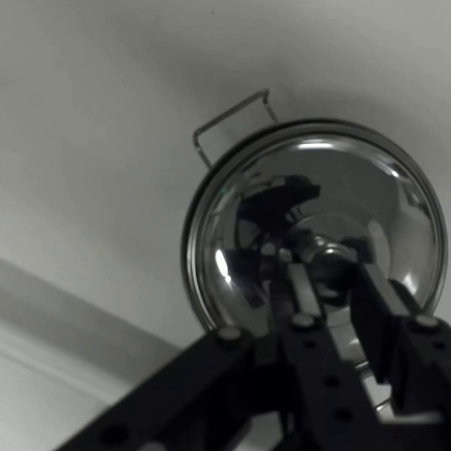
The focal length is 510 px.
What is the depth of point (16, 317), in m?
0.206
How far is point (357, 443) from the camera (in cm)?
8.2
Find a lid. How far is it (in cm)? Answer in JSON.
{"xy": [316, 190], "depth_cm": 18.4}
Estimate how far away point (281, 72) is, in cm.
21.9
